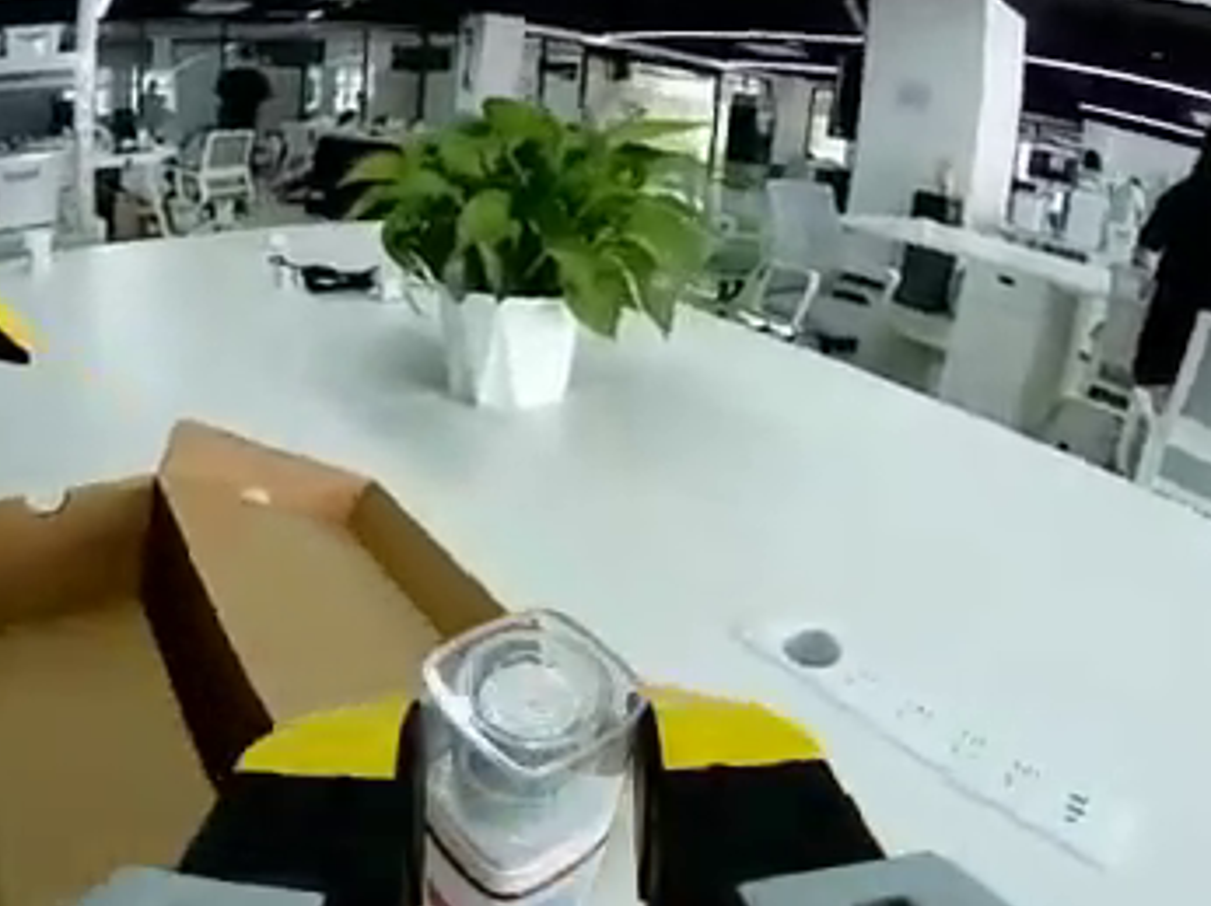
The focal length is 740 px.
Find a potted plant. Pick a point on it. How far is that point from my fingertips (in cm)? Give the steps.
Where the fingertips would meet: at (590, 676), depth ≈ 12.8 cm
Potted plant: at (544, 222), depth ≈ 69.5 cm
Ahead = object depth - fingertip depth = 69.5 - 12.8 = 56.7 cm
Right of the fingertips ≈ 0.3 cm
Down from the fingertips ≈ -20.2 cm
Distance = √(ahead² + right² + down²) = √(56.7² + 0.3² + (-20.2)²) = 60.2 cm
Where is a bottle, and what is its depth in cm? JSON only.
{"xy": [530, 701], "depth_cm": 9.7}
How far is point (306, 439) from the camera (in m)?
0.682
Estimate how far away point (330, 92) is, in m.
5.838
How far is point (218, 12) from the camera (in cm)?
545.3
